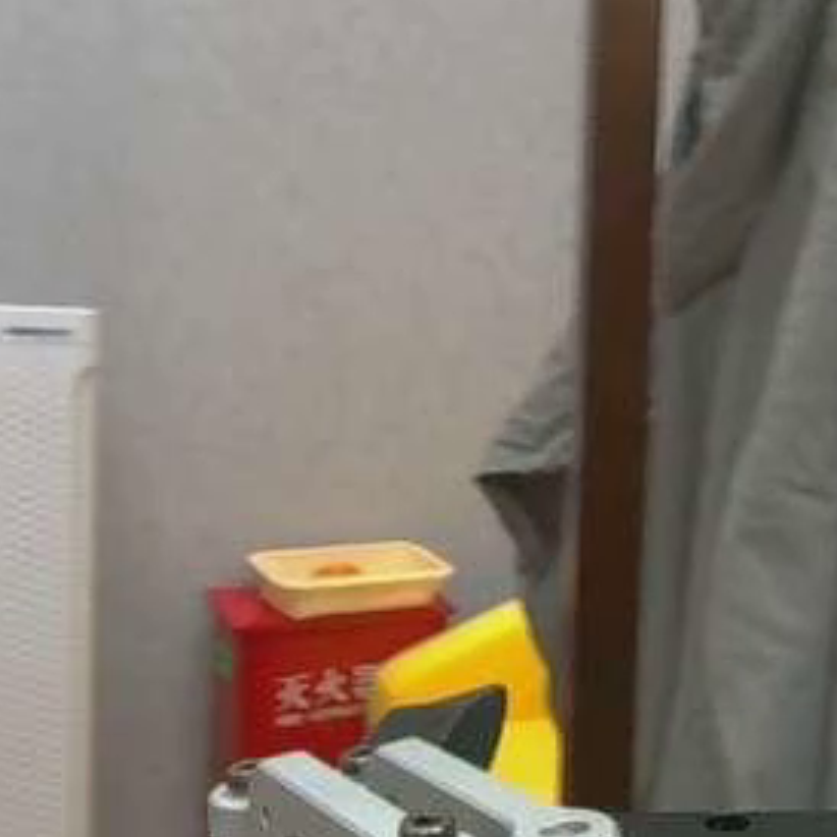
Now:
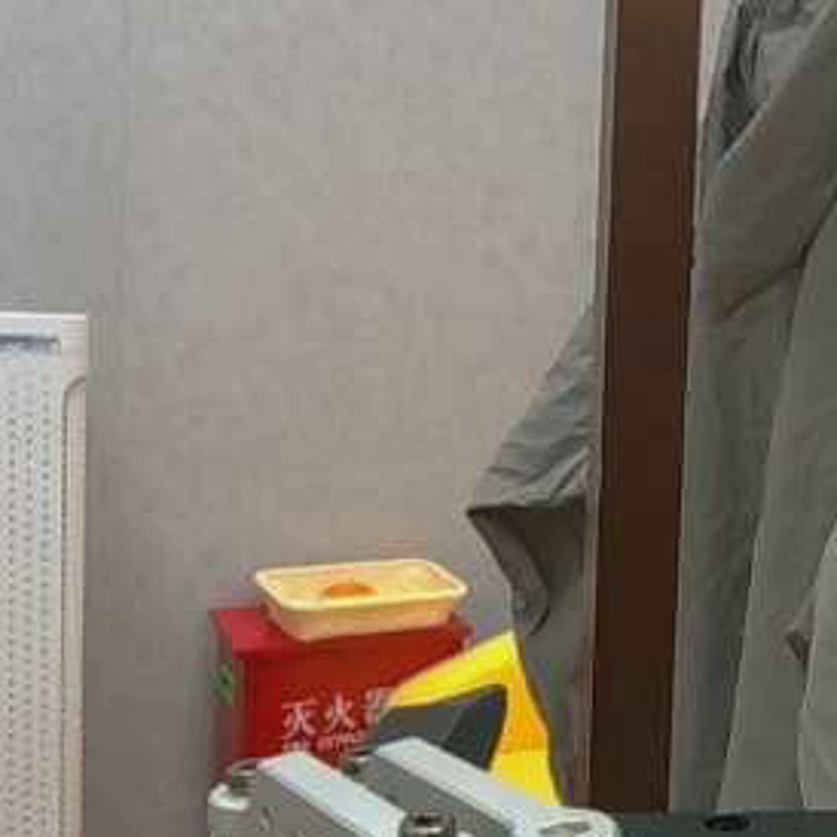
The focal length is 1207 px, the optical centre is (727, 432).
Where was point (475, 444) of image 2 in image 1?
[457, 431]
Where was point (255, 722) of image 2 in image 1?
[250, 696]
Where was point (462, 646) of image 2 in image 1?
[448, 623]
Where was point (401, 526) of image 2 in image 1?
[388, 510]
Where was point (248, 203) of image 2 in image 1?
[243, 202]
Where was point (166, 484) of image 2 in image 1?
[165, 469]
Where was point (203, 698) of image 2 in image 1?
[200, 673]
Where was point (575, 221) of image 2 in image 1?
[554, 219]
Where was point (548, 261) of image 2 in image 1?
[528, 257]
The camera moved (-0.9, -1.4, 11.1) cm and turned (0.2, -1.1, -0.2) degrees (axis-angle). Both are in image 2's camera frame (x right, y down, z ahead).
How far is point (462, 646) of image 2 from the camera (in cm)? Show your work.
Match in image 1: (448, 623)
Lens distortion: small
Without the rotation = (448, 623) rotated by (-0.2, 1.1, 0.2) degrees = (471, 626)
Disparity in y = 626 - 646 = -20 px
Pixels from centre = 626 - 432 = 194 px
Depth = (focal length × move down - pixels from centre × move ahead) / disparity = (1207 × (-1.4) - 194 × 11.1) / (-20) = (-1689.8 - 2153.4) / (-20) = -3843.2 / (-20) = 192.2 cm
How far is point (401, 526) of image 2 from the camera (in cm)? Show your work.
Match in image 1: (388, 510)
Lens distortion: small
Without the rotation = (388, 510) rotated by (-0.2, 1.1, 0.2) degrees = (413, 513)
Disparity in y = 513 - 526 = -13 px
Pixels from centre = 513 - 432 = 81 px
Depth = (focal length × move down - pixels from centre × move ahead) / disparity = (1207 × (-1.4) - 81 × 11.1) / (-13) = (-1689.8 - 899.1) / (-13) = -2588.9 / (-13) = 199.1 cm
